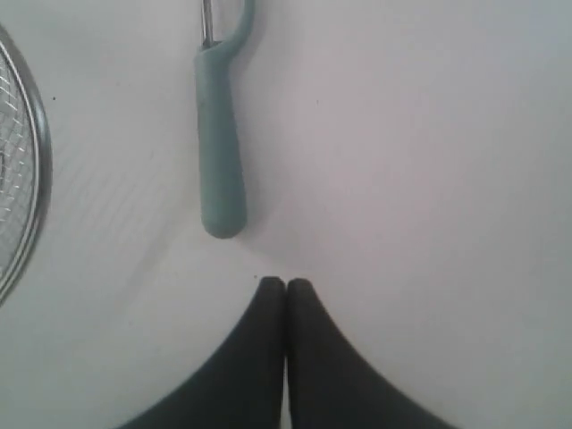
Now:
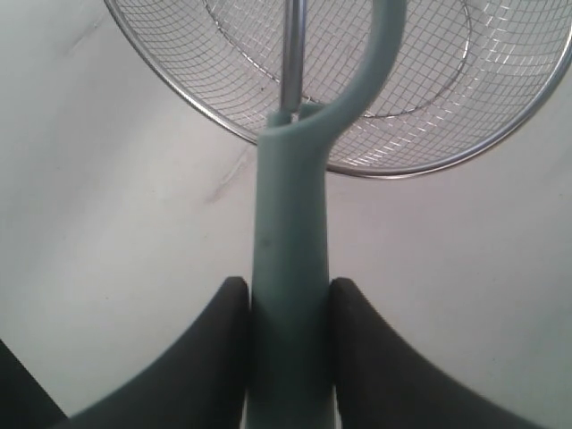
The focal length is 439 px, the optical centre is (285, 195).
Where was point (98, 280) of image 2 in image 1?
out of view
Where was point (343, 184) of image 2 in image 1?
out of view
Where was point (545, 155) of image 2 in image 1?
[115, 287]
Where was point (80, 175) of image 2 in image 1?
out of view
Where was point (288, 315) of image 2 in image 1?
moved
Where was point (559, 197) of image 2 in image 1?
[135, 330]
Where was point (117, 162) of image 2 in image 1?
out of view
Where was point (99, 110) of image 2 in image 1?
out of view
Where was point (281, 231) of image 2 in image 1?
moved
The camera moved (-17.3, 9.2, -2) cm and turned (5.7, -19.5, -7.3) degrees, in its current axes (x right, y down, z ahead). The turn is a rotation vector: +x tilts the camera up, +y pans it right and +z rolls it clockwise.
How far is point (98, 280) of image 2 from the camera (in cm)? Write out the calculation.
Match in image 1: out of view, so can't triangulate
Depth by eye ≈ 35.3 cm
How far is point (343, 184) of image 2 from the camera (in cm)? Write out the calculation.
Match in image 1: out of view, so can't triangulate
Depth by eye ≈ 30.4 cm
